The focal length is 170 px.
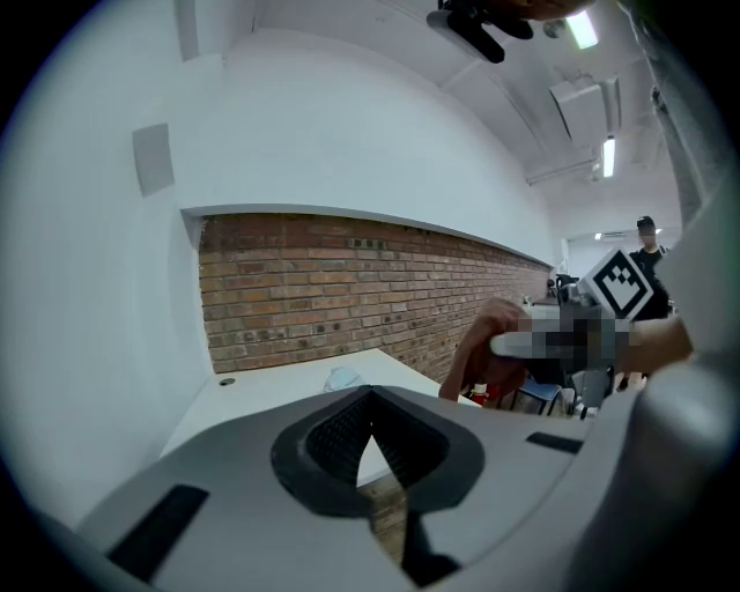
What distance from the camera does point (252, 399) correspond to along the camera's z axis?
0.455 meters

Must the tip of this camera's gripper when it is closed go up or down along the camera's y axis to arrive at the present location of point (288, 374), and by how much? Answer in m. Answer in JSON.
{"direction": "down", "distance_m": 0.262}

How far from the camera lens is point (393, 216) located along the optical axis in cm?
82.4

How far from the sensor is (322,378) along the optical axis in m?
0.623

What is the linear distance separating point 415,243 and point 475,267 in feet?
2.286

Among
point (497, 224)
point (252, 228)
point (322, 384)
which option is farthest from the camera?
point (497, 224)

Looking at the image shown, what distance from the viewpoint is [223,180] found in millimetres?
478

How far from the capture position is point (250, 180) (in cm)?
52.6

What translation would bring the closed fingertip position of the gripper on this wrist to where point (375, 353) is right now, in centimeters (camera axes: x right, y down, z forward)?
(1.1, 23.0, 76.2)

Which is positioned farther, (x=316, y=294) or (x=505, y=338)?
(x=316, y=294)

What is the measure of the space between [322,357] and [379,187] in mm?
884

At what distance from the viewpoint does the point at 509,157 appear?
172.1 centimetres

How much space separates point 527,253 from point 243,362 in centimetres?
287.3

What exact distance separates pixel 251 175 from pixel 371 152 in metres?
0.594

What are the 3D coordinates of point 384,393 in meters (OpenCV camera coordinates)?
(0.008, 0.058, 0.097)

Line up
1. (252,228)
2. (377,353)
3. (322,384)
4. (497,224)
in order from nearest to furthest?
(322,384), (252,228), (377,353), (497,224)

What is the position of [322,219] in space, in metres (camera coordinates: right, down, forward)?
(-0.246, -0.393, 0.809)

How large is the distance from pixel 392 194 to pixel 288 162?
512 millimetres

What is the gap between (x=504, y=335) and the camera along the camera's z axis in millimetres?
176

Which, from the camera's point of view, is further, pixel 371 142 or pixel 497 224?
pixel 497 224

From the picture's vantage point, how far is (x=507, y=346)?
17.0cm

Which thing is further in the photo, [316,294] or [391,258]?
[391,258]

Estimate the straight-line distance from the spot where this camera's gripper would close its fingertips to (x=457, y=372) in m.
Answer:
0.143

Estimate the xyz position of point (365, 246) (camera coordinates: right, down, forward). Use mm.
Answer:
(-30, -276, 916)

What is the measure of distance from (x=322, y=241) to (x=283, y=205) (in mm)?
250

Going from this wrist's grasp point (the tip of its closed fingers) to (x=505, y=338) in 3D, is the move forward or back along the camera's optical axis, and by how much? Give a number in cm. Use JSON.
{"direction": "forward", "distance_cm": 6.3}

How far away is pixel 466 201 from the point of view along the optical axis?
3.623ft
